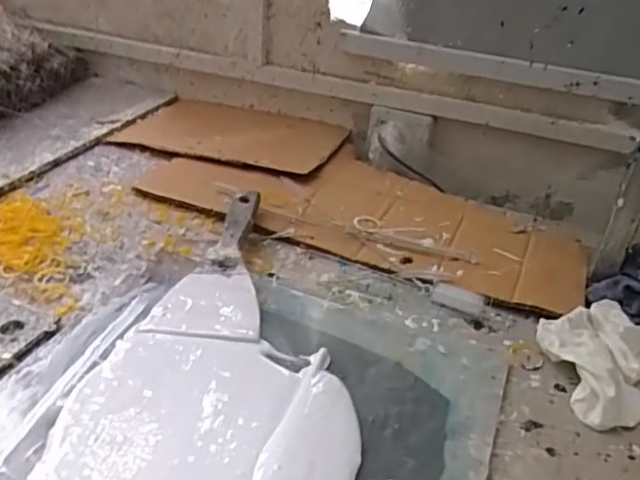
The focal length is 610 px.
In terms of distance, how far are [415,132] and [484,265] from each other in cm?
26.0

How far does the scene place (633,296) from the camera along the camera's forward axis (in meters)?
0.56

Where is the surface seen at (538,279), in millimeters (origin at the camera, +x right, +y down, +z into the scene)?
(224, 40, 615)

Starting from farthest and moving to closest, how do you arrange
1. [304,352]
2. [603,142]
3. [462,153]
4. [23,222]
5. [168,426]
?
[462,153], [603,142], [23,222], [304,352], [168,426]

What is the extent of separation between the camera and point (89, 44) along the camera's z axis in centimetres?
90.8

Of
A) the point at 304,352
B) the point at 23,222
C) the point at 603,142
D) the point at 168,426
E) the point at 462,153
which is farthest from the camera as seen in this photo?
the point at 462,153

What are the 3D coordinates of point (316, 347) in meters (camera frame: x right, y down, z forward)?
(-0.003, 0.090, 0.508)

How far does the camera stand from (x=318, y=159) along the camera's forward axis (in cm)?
76.4

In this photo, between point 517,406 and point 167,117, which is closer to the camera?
point 517,406

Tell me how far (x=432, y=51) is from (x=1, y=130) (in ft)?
1.79

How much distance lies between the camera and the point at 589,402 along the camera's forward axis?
0.47 m

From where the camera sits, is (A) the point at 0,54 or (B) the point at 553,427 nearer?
(B) the point at 553,427

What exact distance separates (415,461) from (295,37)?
57.7 centimetres

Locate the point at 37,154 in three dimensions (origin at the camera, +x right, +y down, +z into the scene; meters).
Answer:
(-0.332, -0.100, 0.724)

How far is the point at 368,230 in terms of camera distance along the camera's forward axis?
2.141 feet

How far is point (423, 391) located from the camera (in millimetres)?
478

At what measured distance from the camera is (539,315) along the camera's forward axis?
54.6 cm

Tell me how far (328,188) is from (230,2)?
0.29 metres

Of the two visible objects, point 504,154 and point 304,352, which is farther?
point 504,154

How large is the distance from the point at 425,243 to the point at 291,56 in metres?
0.35

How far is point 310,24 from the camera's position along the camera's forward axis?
783 millimetres

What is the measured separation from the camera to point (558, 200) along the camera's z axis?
776 mm

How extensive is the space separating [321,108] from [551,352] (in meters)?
0.49
